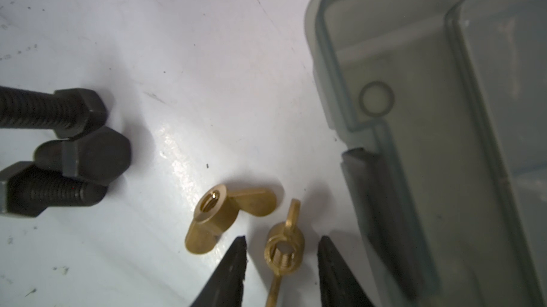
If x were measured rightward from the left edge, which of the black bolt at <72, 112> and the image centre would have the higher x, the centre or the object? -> the centre
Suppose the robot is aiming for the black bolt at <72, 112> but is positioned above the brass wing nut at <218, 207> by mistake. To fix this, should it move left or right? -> left
